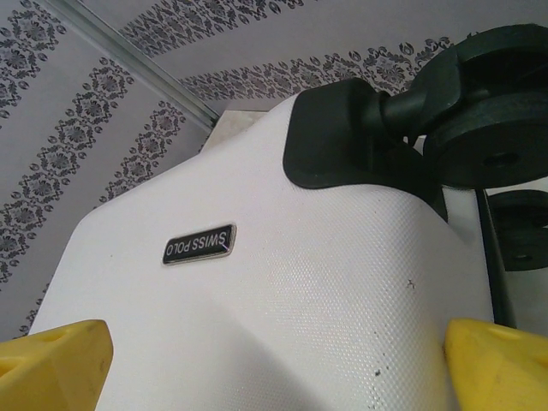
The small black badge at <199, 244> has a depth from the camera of 16.3 cm.
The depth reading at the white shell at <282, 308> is 11.6 cm.
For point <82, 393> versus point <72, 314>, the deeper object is point <72, 314>.
